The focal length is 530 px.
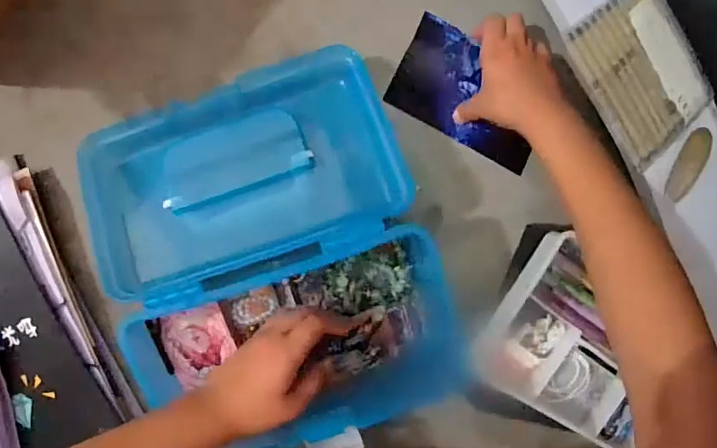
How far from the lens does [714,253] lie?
0.43m

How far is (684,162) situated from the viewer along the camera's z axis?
0.43m

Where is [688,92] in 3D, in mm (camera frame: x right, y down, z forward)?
(318, -114, 416)

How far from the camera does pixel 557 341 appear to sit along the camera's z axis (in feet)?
1.44

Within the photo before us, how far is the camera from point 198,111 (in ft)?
1.41

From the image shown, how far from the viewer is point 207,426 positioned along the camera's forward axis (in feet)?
1.14

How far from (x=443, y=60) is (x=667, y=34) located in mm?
223

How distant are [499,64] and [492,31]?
37mm

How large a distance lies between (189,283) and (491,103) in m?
0.28

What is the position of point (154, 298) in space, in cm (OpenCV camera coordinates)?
(-15.6, 6.0, 38.3)

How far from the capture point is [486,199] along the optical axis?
1.649 feet

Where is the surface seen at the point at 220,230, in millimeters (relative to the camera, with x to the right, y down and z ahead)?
(-116, 6, 431)

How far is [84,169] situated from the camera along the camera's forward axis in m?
0.39

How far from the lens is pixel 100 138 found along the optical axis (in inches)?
15.99

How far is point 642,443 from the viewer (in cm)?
27.6
